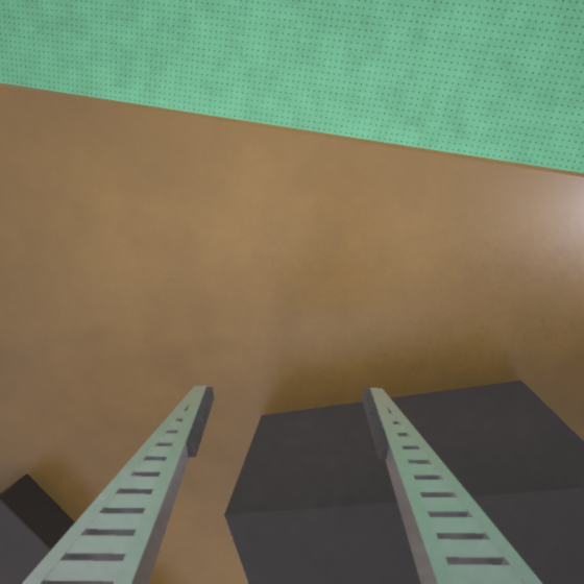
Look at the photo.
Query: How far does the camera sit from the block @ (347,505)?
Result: 12.4 cm
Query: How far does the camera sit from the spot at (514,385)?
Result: 16.6 cm
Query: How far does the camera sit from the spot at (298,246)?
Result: 16.8 cm
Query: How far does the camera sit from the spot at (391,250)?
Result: 16.2 cm
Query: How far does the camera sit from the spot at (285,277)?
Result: 17.3 cm
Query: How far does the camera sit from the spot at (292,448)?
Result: 16.1 cm
